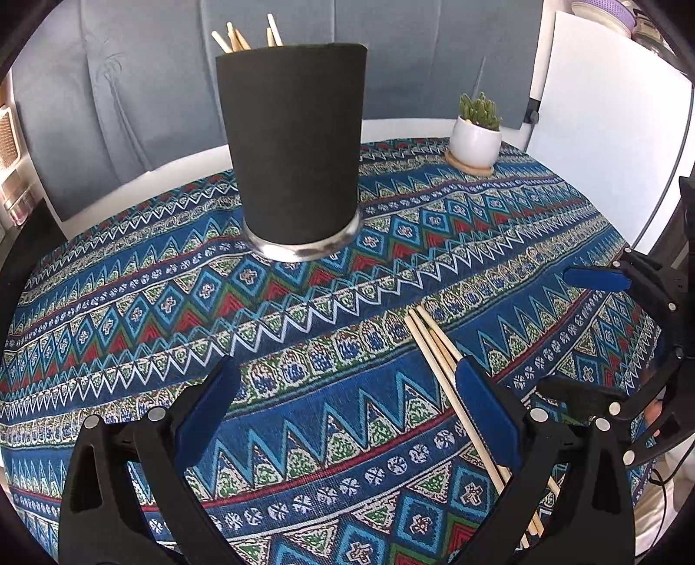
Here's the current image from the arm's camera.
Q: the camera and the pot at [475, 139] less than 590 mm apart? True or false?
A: True.
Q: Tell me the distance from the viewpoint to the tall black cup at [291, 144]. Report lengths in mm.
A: Roughly 150 mm.
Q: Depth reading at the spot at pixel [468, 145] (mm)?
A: Roughly 318 mm.
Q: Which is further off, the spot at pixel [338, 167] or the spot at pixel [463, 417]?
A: The spot at pixel [338, 167].
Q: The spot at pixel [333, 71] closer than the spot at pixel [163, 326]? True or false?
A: True.
